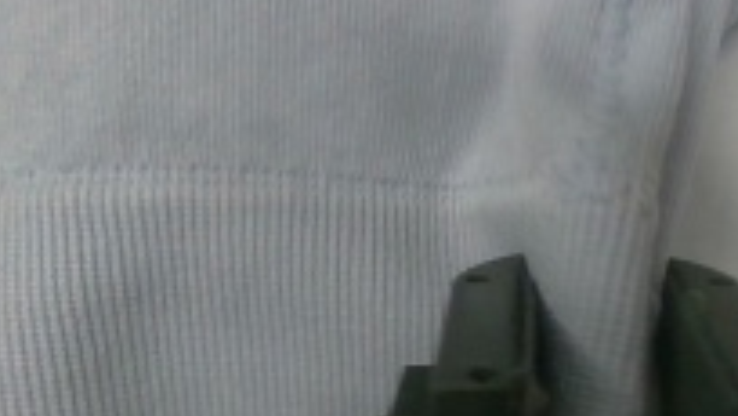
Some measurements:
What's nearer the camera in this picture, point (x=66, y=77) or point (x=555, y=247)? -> point (x=555, y=247)
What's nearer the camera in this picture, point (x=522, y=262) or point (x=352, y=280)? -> point (x=522, y=262)
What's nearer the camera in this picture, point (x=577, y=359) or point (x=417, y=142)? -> point (x=577, y=359)
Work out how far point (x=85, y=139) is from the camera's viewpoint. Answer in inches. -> around 5.5 inches
